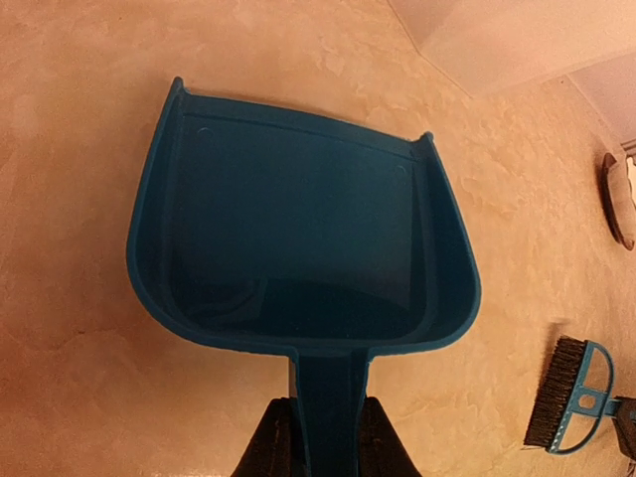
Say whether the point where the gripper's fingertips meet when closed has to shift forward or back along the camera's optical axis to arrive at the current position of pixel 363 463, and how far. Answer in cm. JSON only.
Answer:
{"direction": "back", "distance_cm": 2.7}

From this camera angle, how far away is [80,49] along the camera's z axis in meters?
0.134

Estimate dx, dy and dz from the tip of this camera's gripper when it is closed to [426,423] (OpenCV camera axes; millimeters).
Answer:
(64, 61, 92)

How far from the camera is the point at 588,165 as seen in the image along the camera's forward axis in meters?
0.394

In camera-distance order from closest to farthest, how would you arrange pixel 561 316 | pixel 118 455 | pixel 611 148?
pixel 118 455
pixel 561 316
pixel 611 148

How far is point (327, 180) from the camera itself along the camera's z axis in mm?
147

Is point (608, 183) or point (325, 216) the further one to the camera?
point (608, 183)

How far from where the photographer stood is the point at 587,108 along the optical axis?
18.17 inches

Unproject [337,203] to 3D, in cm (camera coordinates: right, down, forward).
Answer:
(0.8, -1.5, 14.5)

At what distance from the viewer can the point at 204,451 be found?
131mm

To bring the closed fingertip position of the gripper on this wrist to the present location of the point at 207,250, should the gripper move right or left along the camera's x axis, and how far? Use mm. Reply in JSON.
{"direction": "left", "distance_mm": 42}

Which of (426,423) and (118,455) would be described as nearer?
(118,455)

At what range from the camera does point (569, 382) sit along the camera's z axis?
0.232 m

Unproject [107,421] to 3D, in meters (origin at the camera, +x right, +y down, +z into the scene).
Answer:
(-0.089, 0.077, 0.115)

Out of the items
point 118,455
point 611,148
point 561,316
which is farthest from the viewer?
point 611,148

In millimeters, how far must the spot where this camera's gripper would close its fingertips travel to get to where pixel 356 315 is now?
44

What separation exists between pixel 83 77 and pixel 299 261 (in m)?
0.140

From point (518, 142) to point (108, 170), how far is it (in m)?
0.331

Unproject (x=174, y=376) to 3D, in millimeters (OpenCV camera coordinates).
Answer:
(-61, 58, 133)

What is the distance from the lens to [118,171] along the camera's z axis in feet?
0.450

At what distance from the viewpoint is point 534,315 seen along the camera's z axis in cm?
25.5

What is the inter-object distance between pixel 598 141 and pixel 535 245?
386 mm

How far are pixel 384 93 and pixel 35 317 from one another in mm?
232

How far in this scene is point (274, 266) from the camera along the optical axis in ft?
0.431

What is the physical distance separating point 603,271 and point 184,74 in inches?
19.98

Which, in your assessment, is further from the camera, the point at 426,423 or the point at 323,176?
the point at 426,423

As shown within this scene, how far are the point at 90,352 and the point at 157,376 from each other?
0.030 m
